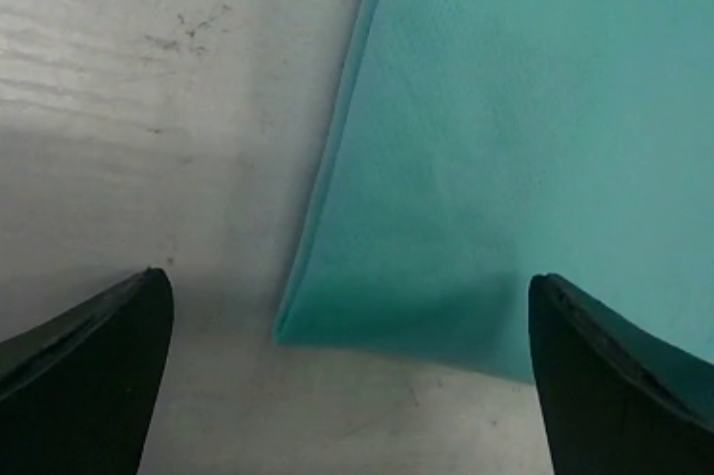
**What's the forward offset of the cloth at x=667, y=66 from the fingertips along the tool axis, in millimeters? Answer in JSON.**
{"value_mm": 80}

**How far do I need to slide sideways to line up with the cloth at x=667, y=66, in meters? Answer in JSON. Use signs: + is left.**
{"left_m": -0.084}

